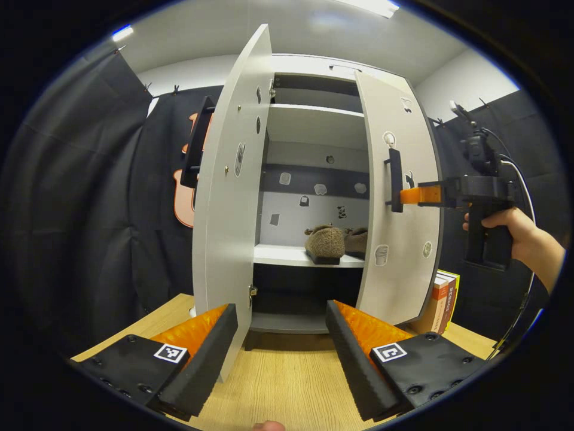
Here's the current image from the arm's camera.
In this image, the depth of point (159, 261) is roughly 78cm.
Measured in 3D, the distance from point (159, 261) to point (355, 121) is 107cm.
The scene depth at point (417, 286) is 38cm.
